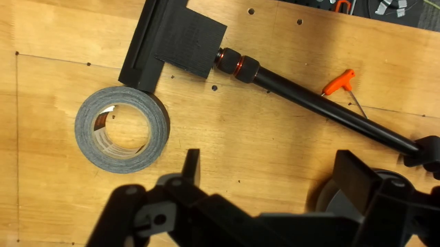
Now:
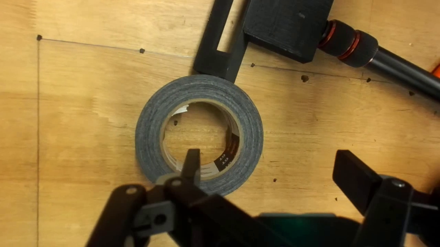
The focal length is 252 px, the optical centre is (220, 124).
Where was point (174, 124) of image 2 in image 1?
[112, 117]
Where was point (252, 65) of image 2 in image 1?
[172, 77]
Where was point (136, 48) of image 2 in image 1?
[84, 62]
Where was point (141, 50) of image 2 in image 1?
[88, 64]
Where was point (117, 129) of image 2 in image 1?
[71, 119]
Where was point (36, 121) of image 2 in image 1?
[15, 110]
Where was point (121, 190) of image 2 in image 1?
on the gripper
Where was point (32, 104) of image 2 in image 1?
[13, 99]
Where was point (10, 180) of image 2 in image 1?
out of view
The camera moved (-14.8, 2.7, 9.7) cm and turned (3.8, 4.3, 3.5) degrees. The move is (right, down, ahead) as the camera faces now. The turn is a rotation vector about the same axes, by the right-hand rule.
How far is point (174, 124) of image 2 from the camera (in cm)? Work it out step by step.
Same point in image 1: (112, 117)
Lens distortion: small
Corrected for the turn = (112, 117) rotated by (-3.8, -4.3, -3.5) degrees = (89, 141)
Disparity in x = 89 - 174 = -85 px
Pixels from centre = 89 - 220 = -131 px
Depth = (focal length * move right - pixels from centre * move ahead) / disparity = (252 * (-14.8) - (-131) * 9.7) / (-85) = (-3729.6 - (-1270.7)) / (-85) = -2458.9 / (-85) = 28.9 cm
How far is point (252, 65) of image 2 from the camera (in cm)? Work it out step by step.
Same point in image 1: (172, 77)
Lens distortion: small
Corrected for the turn = (172, 77) rotated by (-3.8, -4.3, -3.5) degrees = (150, 97)
Disparity in x = 150 - 252 = -102 px
Pixels from centre = 150 - 220 = -70 px
Depth = (focal length * move right - pixels from centre * move ahead) / disparity = (252 * (-14.8) - (-70) * 9.7) / (-102) = (-3729.6 - (-679)) / (-102) = -3050.6 / (-102) = 29.9 cm
